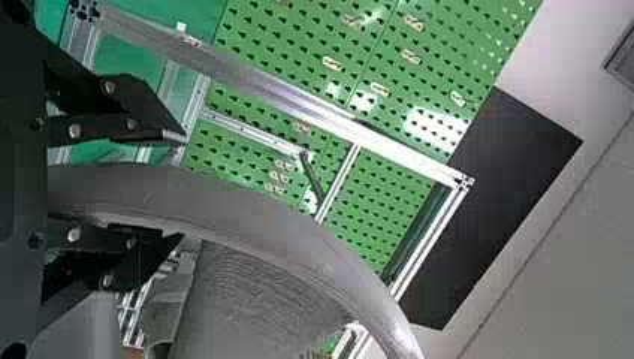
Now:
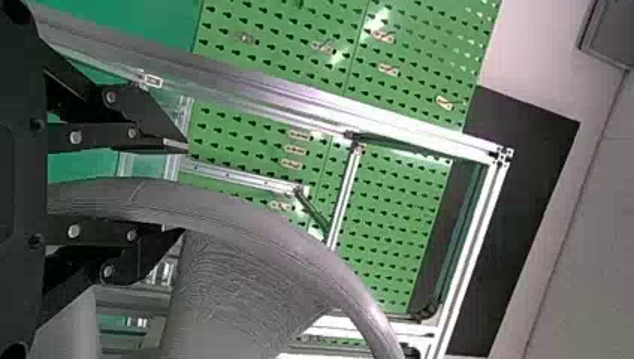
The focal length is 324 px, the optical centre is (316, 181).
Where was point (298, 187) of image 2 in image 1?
[304, 152]
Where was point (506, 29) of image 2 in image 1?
[537, 34]
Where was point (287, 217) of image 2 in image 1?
[288, 177]
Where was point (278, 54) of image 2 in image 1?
[309, 21]
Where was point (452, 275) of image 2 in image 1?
[406, 262]
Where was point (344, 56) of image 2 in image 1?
[372, 34]
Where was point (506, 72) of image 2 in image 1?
[525, 78]
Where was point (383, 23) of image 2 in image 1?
[416, 8]
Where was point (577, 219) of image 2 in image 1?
[555, 229]
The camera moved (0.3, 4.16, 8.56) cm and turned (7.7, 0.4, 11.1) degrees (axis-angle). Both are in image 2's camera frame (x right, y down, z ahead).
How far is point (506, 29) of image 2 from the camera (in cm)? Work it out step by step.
Same point in image 1: (537, 34)
Lens distortion: small
Corrected for the turn = (537, 34) rotated by (-7.7, -0.4, -11.1) degrees = (495, 48)
Parallax in y = 48 - 29 = 19 px
Pixels from centre = 48 - 181 = -133 px
Depth = (focal length · move down - pixels from centre · move ahead) / parallax = (324 · 4.16 - (-133) · 8.56) / 19 = (1347.84 - (-1138.48)) / 19 = 2486.32 / 19 = 130.9 cm
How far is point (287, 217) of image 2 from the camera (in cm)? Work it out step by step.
Same point in image 1: (288, 177)
Lens distortion: small
Corrected for the turn = (288, 177) rotated by (-7.7, -0.4, -11.1) degrees = (289, 226)
Parallax in y = 226 - 217 = 9 px, too small to triangulate
Estimated depth ≈ 113.9 cm
